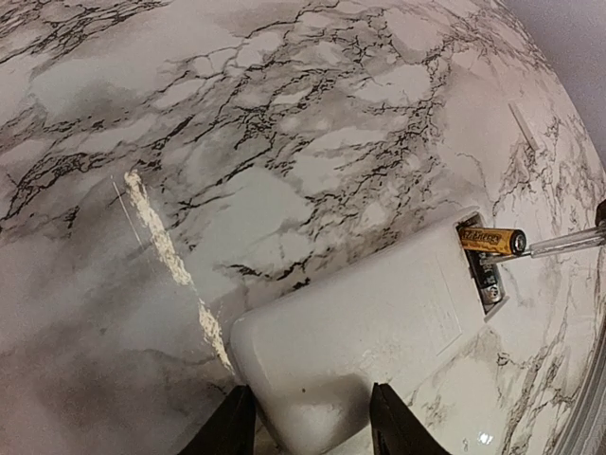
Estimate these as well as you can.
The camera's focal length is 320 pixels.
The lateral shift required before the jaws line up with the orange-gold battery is 8.0cm to the right.
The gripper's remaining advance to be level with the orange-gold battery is 3.9cm.
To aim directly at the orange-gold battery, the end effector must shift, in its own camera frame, up.
